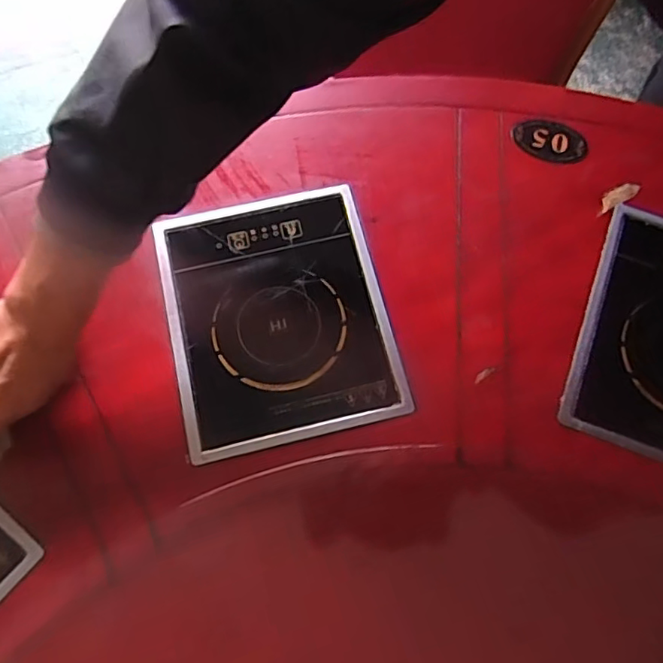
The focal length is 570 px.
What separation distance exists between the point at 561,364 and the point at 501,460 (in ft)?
0.357

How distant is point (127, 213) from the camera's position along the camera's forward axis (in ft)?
1.254

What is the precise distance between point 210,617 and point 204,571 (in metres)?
0.034

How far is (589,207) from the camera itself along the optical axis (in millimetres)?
577

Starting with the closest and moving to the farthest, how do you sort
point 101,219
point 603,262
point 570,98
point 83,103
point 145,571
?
1. point 83,103
2. point 101,219
3. point 145,571
4. point 603,262
5. point 570,98

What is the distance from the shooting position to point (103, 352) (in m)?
0.512

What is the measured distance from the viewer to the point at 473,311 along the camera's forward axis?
20.89 inches

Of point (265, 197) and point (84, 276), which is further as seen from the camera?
point (265, 197)

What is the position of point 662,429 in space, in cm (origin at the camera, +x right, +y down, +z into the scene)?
(29.5, 8.8, 50.6)

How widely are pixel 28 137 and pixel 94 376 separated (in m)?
1.394

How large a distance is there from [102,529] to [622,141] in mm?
630

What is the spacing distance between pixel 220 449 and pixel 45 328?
0.171m

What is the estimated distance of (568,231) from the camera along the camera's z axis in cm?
56.5

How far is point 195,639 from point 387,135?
0.500m

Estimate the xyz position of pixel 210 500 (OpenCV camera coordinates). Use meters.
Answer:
(-0.098, 0.137, 0.460)

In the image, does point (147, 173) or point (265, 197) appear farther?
point (265, 197)

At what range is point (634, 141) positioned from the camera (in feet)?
1.976

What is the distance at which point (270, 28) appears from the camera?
29.8cm

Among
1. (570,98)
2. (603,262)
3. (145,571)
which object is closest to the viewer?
(145,571)

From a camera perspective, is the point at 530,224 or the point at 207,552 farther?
the point at 530,224

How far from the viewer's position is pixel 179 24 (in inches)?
11.66

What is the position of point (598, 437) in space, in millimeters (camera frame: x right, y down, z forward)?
(235, 93, 499)

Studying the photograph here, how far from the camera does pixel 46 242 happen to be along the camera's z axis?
0.383 meters
